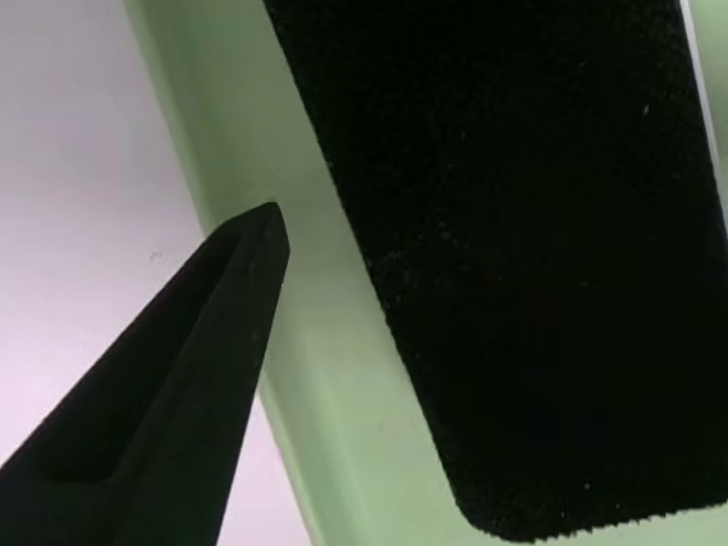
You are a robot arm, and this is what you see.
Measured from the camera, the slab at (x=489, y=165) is 11.8 centimeters away.
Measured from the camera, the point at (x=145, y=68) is 16.1 centimeters away.
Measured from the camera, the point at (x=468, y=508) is 14.4 centimeters away.
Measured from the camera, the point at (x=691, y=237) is 11.5 centimeters away.
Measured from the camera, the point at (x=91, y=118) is 16.7 centimeters away.
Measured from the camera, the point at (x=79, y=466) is 8.3 centimeters away.
